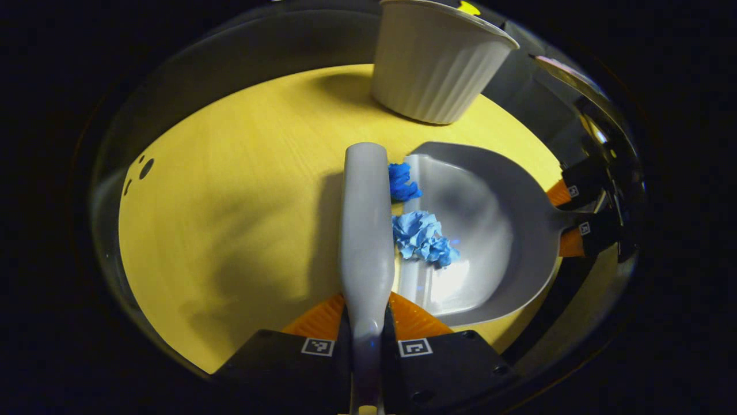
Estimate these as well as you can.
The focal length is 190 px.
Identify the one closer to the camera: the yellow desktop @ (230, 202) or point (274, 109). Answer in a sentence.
The yellow desktop @ (230, 202) is closer.
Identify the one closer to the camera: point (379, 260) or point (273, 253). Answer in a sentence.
Point (379, 260) is closer.
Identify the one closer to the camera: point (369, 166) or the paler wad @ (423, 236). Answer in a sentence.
Point (369, 166) is closer.
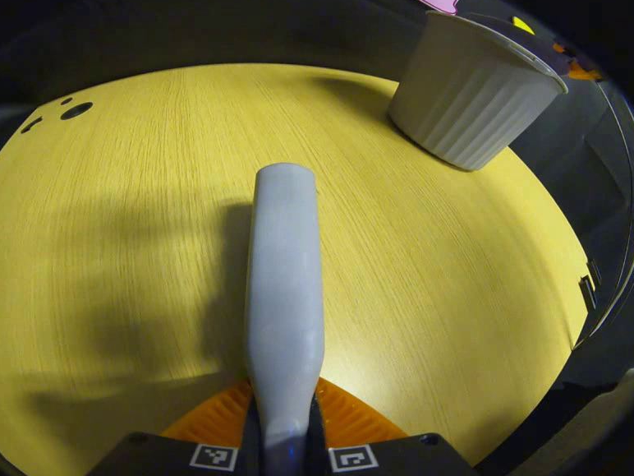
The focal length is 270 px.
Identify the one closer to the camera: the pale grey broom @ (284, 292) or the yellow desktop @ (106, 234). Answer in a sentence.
The pale grey broom is closer.
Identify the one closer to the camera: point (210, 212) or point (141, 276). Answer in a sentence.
Point (141, 276) is closer.
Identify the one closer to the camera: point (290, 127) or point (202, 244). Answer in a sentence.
Point (202, 244) is closer.
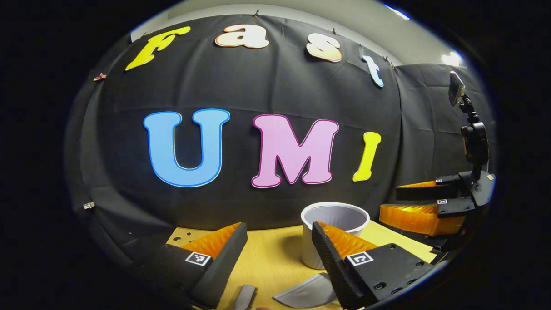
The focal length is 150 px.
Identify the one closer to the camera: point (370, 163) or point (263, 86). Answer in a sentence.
Point (263, 86) is closer.
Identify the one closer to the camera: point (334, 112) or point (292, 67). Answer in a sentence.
Point (292, 67) is closer.
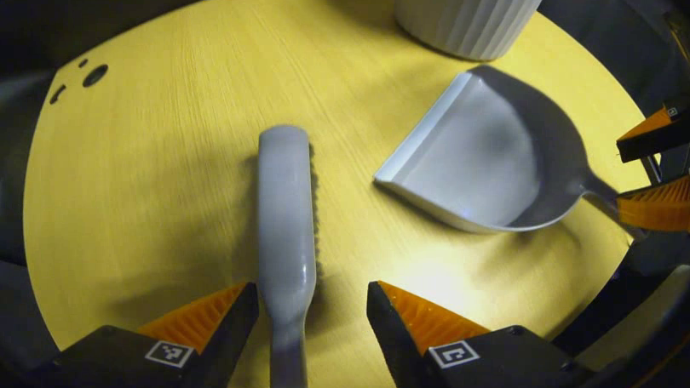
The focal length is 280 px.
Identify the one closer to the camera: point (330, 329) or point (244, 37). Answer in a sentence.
Point (330, 329) is closer.
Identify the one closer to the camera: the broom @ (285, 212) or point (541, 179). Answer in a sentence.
The broom @ (285, 212) is closer.
